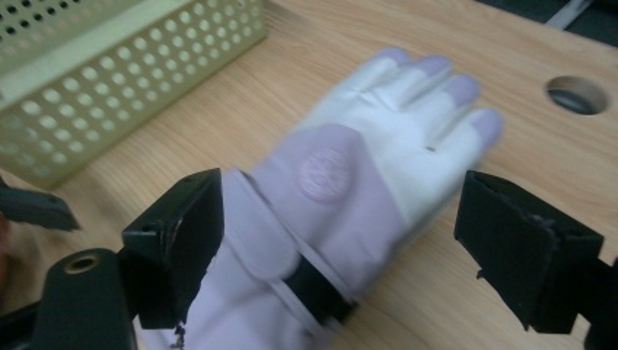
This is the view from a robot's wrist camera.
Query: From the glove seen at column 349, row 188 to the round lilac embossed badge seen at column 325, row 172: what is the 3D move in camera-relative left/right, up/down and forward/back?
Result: left 0.012 m, then up 0.008 m, then back 0.000 m
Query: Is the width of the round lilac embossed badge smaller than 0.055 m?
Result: yes
